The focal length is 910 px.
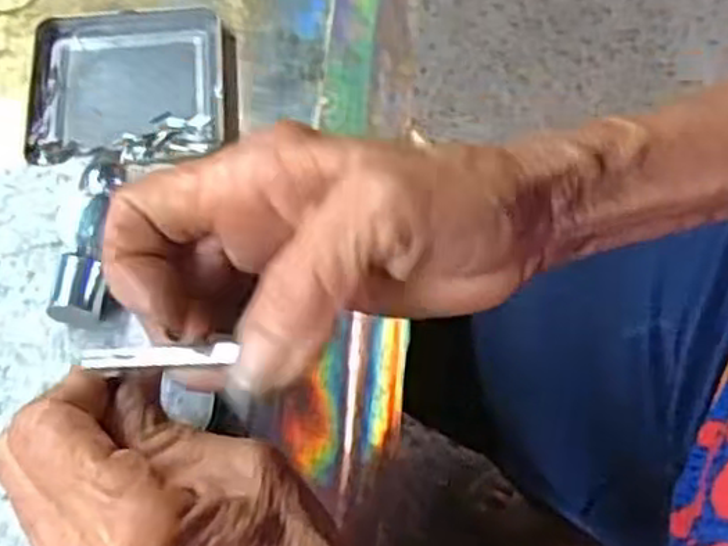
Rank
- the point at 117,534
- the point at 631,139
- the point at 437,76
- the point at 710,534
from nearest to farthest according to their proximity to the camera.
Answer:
the point at 117,534 < the point at 631,139 < the point at 710,534 < the point at 437,76

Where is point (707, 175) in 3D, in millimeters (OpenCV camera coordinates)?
(105, -30, 272)

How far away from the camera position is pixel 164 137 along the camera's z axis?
46.0cm

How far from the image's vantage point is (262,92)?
47.4 cm

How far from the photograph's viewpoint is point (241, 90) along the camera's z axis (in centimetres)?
47.7

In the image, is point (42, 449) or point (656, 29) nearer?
point (42, 449)

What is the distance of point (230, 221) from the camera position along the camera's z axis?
0.770ft

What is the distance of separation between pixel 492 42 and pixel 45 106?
83.7cm

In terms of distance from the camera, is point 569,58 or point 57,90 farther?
point 569,58

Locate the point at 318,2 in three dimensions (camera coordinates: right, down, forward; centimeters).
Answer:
(-2.6, -15.2, 50.1)

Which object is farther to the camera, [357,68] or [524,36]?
[524,36]

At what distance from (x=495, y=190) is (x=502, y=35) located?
1.04 metres

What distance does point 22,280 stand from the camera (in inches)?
13.15

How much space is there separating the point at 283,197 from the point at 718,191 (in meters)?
0.14

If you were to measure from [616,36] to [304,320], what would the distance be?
3.576 ft

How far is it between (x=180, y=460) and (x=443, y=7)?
108.7 centimetres

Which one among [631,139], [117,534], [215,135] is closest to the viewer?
[117,534]

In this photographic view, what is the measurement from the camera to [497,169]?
231 millimetres

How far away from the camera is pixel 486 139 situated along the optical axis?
3.780 ft

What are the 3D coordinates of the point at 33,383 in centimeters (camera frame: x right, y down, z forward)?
(-11.2, 3.7, 31.5)

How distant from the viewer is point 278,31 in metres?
0.49

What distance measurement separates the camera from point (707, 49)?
46.41 inches

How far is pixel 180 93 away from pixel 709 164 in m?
0.29
